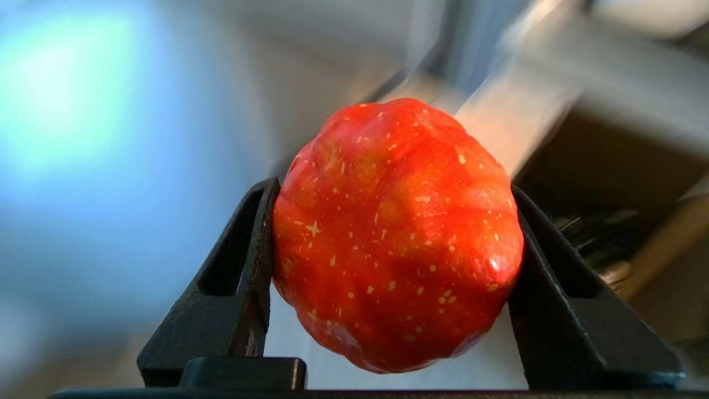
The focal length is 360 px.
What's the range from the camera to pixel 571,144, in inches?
37.9 in.
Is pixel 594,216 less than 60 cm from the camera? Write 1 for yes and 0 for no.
0
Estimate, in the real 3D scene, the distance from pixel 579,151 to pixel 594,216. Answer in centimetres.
22.5 cm.
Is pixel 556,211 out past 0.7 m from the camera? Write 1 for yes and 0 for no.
1
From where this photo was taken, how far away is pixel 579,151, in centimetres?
96.3 cm.
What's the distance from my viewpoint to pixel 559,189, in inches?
41.7 in.
